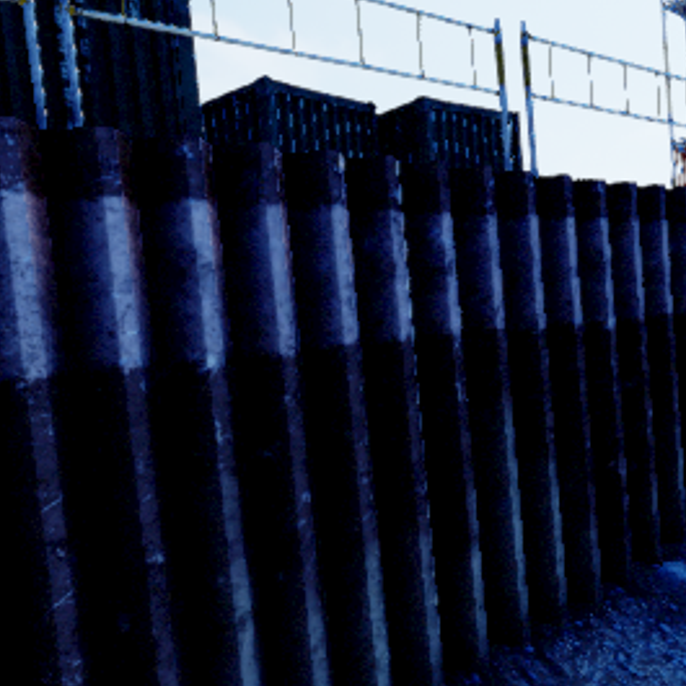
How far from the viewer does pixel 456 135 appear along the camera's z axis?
14151 mm

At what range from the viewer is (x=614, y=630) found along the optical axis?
6586 mm

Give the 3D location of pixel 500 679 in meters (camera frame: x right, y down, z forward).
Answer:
(1.17, 2.49, 5.90)

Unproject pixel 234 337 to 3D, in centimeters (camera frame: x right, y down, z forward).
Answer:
(-64, -1, 495)

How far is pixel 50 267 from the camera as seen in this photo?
4.27 meters

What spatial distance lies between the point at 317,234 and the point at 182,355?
4.04ft

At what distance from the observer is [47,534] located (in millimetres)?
4030

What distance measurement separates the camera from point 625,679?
6.08 metres

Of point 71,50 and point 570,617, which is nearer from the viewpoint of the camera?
point 71,50

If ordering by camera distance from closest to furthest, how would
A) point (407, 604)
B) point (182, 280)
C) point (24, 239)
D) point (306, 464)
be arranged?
point (24, 239) → point (182, 280) → point (306, 464) → point (407, 604)

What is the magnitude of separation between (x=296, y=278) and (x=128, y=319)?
1245 millimetres

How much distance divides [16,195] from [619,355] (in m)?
5.42

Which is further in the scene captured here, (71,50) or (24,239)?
(71,50)

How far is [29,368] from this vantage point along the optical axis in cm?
404

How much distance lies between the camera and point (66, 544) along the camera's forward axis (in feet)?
13.4

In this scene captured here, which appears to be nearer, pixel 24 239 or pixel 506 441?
pixel 24 239

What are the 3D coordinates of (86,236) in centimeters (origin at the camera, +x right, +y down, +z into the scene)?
(-131, -53, 435)

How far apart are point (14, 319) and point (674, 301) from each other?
6380 mm

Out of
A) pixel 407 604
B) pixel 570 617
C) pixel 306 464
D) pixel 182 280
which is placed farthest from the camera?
pixel 570 617

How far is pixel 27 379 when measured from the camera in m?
4.03

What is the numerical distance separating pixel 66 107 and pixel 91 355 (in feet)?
15.1

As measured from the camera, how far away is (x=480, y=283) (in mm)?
6254

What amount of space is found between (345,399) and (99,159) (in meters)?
2.04
